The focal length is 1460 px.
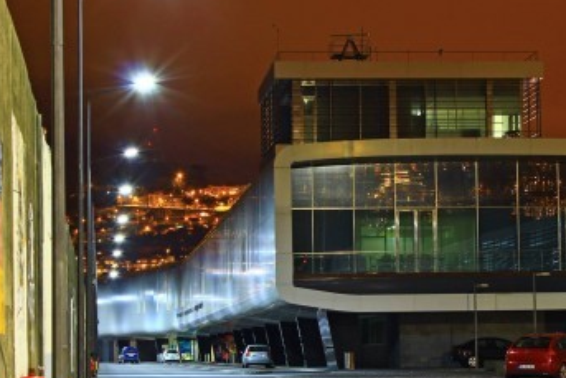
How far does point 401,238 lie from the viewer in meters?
72.3

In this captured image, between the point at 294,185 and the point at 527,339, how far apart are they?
27.9 metres

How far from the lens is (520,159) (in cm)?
7272

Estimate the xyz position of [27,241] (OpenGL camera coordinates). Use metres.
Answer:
(-2.66, -0.55, -15.38)

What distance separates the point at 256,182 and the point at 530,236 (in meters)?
15.3

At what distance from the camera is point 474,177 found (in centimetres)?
7257

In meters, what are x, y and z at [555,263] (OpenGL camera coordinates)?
(13.44, -3.66, -71.67)

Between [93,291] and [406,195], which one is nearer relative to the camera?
[93,291]

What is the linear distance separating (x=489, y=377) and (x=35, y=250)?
3949 cm

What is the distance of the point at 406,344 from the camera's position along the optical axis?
7290 centimetres

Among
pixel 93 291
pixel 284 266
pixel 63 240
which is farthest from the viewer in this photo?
pixel 284 266

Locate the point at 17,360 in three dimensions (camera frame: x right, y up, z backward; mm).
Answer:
(-2457, -1590, -13661)

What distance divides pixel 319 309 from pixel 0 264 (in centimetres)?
6120

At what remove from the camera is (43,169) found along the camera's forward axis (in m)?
20.1

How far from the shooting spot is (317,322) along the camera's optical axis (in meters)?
78.5

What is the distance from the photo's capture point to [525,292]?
71287mm

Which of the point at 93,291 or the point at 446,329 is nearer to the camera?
the point at 93,291

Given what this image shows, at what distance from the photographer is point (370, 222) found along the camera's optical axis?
2841 inches

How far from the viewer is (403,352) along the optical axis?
7290 centimetres

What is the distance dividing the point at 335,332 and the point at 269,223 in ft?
21.6

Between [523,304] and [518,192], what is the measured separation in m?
5.70

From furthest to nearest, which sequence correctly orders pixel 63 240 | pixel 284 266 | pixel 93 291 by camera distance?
pixel 284 266
pixel 93 291
pixel 63 240

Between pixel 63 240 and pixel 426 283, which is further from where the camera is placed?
pixel 426 283
